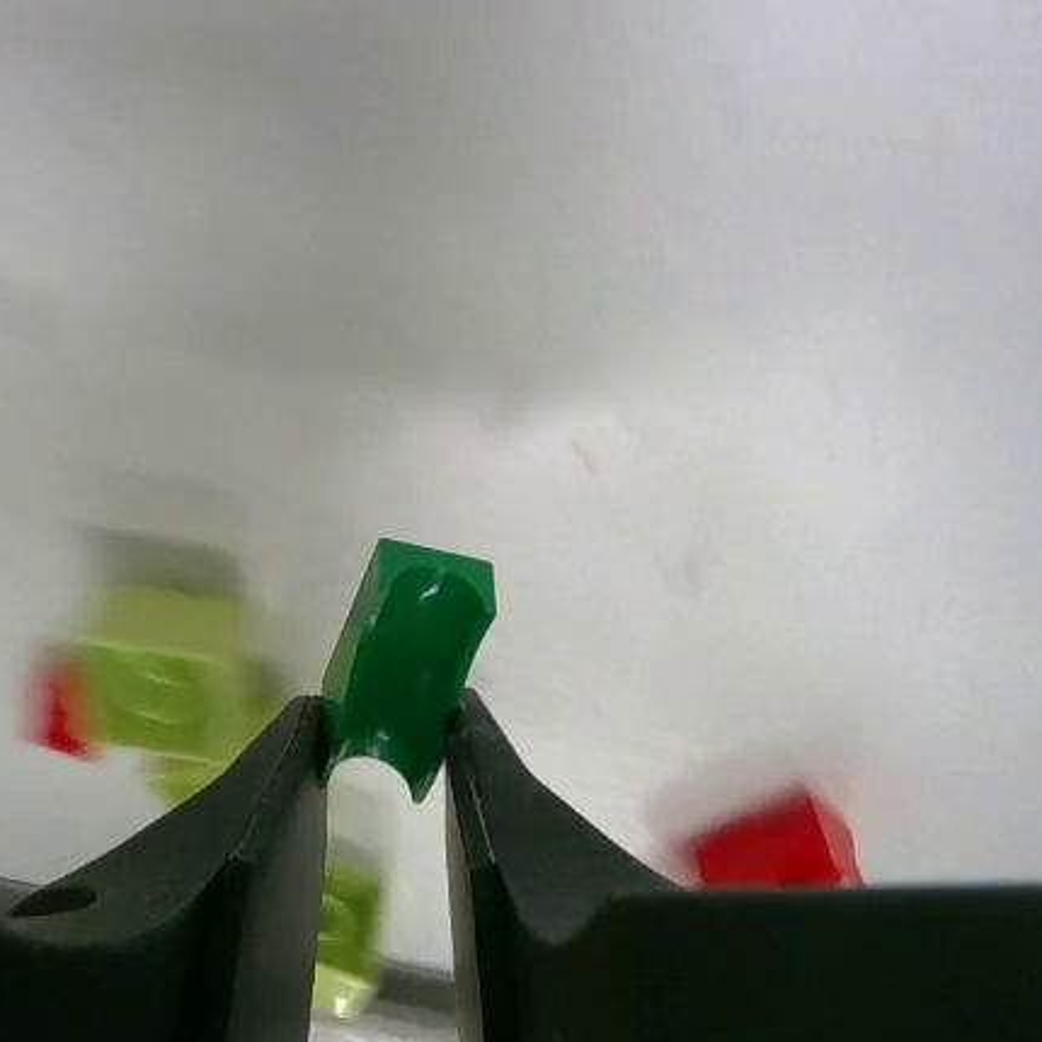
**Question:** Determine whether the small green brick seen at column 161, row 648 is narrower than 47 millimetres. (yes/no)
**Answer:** Yes.

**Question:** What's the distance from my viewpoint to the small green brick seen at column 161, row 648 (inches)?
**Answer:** 7.3

